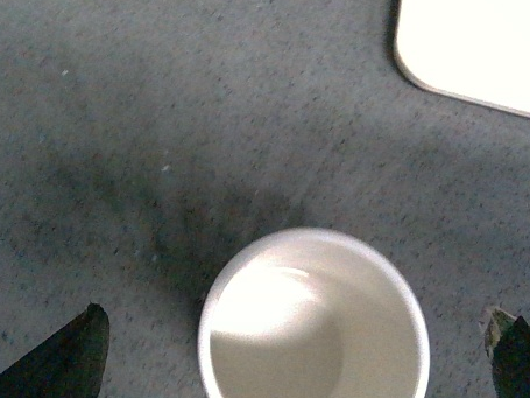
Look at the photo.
wrist-cam end effector alignment to the mug at <313, 354> - right: 0.025 metres, down: 0.116 metres
the mug at <313, 354> depth (from camera) - 0.250 metres
